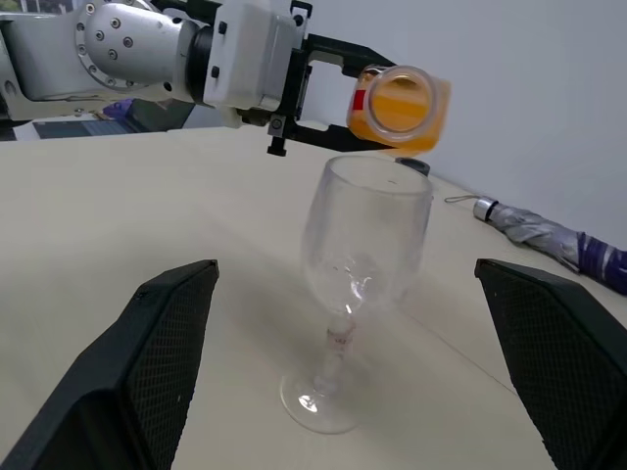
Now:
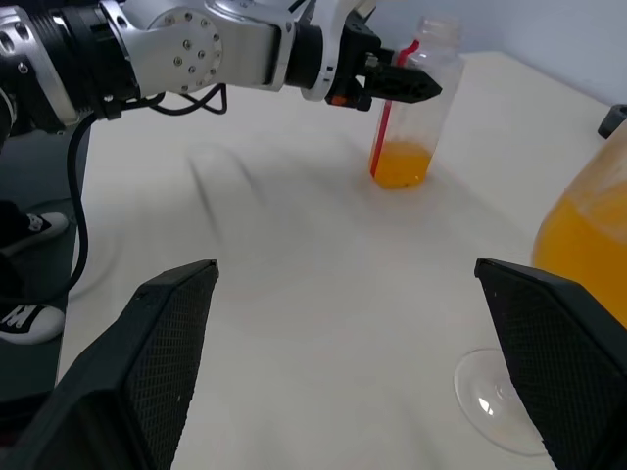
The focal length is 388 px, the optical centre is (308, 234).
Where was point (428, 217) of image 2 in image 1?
[260, 264]
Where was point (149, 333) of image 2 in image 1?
on the gripper
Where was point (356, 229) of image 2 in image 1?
hidden
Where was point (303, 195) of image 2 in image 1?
[139, 259]
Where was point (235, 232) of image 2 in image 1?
[66, 304]
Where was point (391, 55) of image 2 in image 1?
moved
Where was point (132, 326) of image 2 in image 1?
on the gripper
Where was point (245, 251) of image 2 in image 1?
[78, 320]
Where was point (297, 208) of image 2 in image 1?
[134, 271]
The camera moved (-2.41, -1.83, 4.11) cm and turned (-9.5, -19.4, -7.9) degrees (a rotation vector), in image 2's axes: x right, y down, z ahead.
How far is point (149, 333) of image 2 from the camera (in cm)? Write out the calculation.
Same point in image 1: it moves with the camera, so can't triangulate
Depth by eye ≈ 6.4 cm
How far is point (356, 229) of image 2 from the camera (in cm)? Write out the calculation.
Same point in image 1: hidden, so can't triangulate
Depth by eye ≈ 34.8 cm
